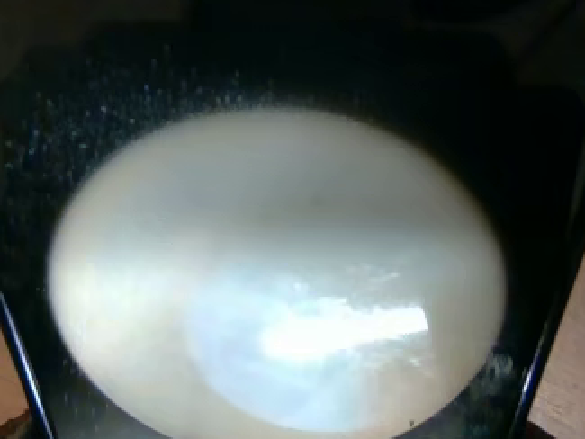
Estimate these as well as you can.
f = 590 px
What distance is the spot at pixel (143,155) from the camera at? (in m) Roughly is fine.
0.07
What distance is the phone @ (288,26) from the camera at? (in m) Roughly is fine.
0.06
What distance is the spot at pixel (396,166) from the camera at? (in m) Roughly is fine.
0.07
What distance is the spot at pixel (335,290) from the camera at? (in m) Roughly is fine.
0.08
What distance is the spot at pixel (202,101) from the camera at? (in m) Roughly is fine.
0.07
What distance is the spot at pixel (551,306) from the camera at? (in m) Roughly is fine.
0.08
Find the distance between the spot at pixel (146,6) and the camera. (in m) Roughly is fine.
0.06
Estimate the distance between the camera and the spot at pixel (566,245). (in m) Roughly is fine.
0.07
